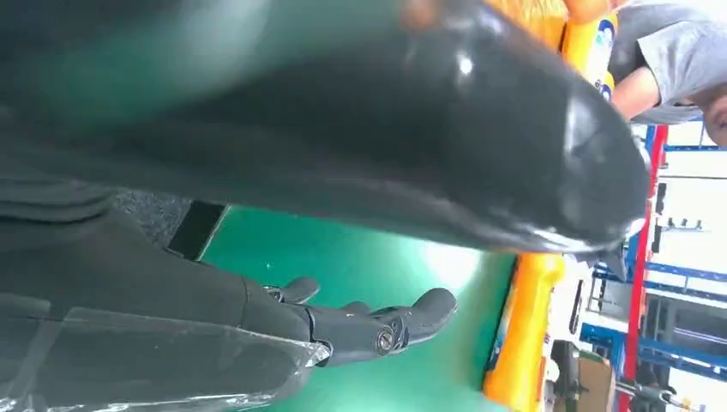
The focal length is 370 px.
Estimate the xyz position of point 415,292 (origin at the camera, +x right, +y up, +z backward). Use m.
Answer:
(0.050, -0.081, -0.359)

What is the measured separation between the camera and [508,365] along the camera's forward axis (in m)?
0.495

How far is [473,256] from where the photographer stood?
1.511 ft

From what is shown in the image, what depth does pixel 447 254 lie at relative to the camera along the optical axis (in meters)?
0.404

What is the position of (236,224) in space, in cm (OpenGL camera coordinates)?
(-6.8, -0.8, -19.9)

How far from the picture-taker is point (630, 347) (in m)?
1.961

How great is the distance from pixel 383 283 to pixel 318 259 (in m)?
0.085

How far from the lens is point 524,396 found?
478 millimetres

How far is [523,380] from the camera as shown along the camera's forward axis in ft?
1.581

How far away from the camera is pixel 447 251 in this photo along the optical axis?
1.321 feet

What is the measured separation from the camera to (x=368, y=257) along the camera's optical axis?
292 mm

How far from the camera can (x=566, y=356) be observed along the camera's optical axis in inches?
34.58

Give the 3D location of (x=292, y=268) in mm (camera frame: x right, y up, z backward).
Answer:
(-44, -37, -231)
